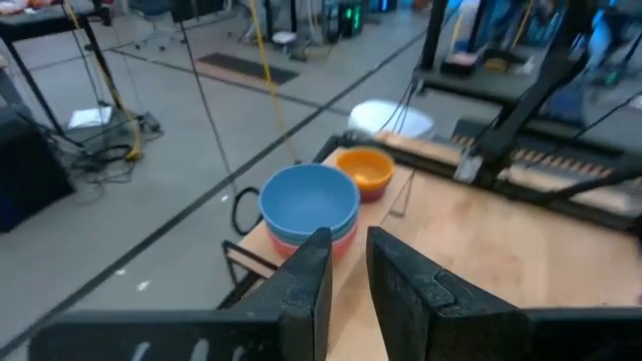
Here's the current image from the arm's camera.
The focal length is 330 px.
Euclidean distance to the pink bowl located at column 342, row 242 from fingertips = 37.5 centimetres
